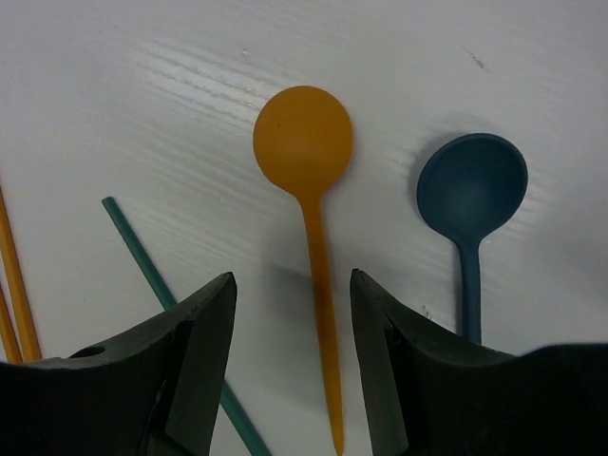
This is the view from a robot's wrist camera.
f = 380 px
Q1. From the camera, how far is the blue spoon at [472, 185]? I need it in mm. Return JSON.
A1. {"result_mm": 141}

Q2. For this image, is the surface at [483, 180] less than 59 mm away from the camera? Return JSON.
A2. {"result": false}

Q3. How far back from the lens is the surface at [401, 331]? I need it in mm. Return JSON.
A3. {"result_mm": 86}

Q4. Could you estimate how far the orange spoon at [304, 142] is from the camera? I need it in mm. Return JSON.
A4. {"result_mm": 151}

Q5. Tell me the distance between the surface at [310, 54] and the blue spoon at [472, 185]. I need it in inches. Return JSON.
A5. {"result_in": 3.2}

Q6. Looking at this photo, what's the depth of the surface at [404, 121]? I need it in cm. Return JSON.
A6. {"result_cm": 15.1}

